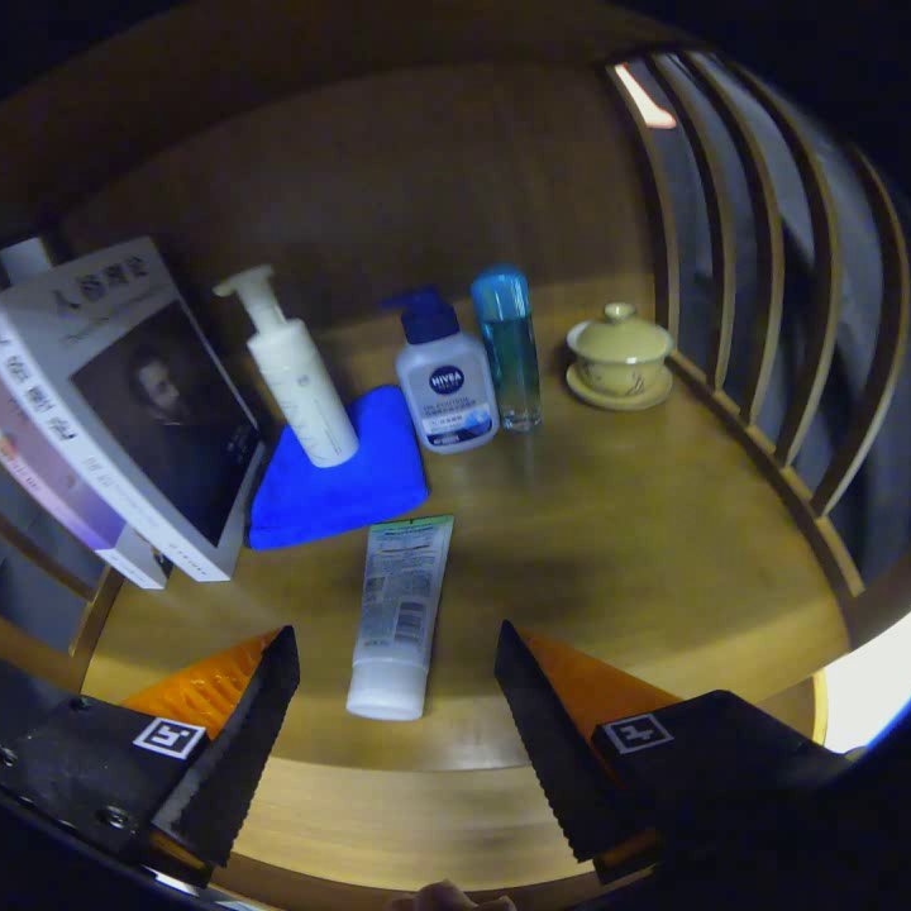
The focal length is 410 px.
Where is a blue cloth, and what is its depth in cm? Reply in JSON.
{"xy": [316, 504], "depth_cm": 27.7}
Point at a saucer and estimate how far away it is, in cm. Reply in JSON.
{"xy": [586, 394], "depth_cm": 29.1}
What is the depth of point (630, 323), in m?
0.252
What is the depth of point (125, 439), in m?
0.202
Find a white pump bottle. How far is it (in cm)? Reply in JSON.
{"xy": [282, 343], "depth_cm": 24.4}
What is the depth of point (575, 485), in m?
0.254
